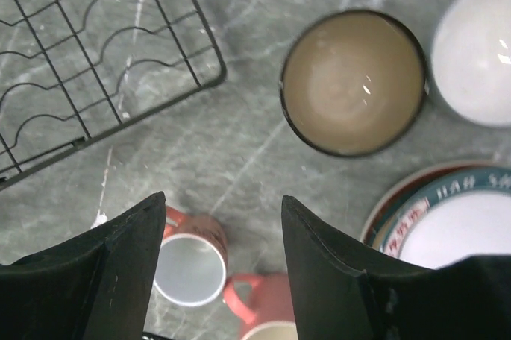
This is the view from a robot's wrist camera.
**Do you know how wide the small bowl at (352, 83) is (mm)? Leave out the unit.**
121

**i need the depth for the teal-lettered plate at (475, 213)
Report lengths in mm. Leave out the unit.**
307

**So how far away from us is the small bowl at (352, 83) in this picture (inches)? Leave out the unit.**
12.8

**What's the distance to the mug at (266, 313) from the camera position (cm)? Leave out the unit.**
28.4

